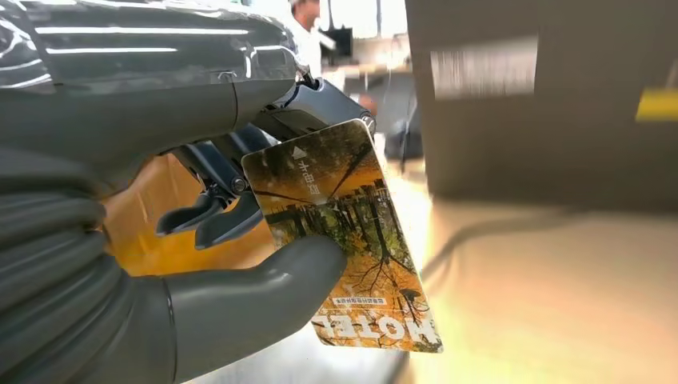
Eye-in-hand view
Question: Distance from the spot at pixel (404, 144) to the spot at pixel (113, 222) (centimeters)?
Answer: 33.6

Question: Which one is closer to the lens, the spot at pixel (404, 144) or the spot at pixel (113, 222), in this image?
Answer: spot at pixel (113, 222)

